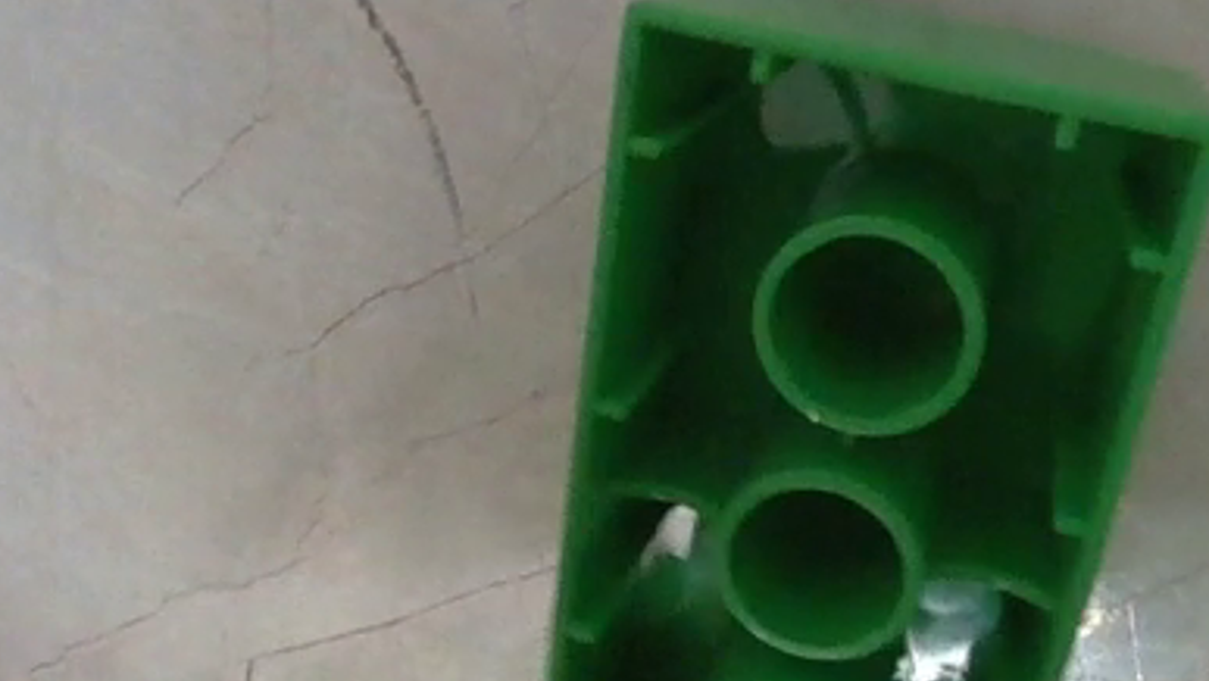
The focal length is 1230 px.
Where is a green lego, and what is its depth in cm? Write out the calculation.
Location: (901, 235)
Edge pixels: (578, 414), (1098, 560)
Span in the image = sqrt((1098 - 578)**2 + (560 - 414)**2) = 540 px
Physical span ~ 3.3 cm
Depth = focal length * physical span / span in the image = 1230 * 3.3 / 540 = 7.5 cm
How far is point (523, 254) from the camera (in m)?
0.096
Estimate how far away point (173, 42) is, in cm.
9.6
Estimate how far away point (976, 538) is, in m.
0.082
